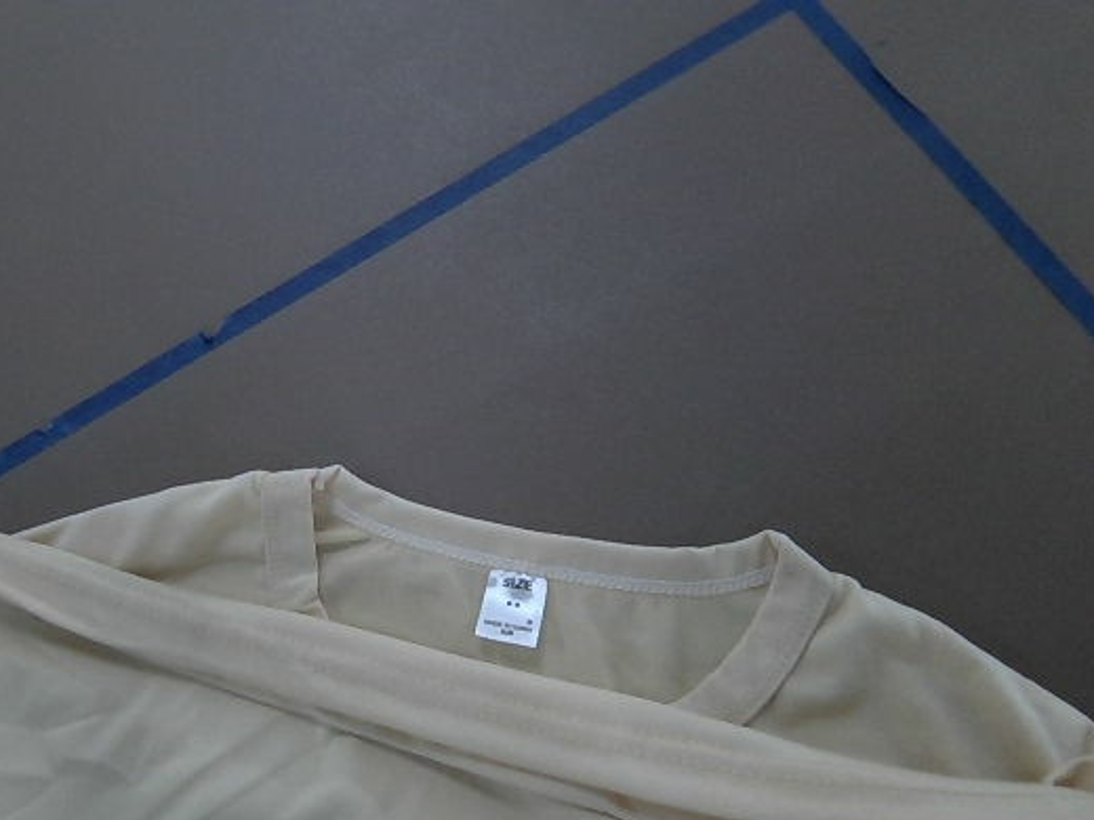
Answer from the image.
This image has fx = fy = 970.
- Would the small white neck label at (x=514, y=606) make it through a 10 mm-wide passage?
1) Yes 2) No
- 2
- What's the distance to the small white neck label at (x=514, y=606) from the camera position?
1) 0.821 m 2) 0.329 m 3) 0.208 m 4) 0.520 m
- 2
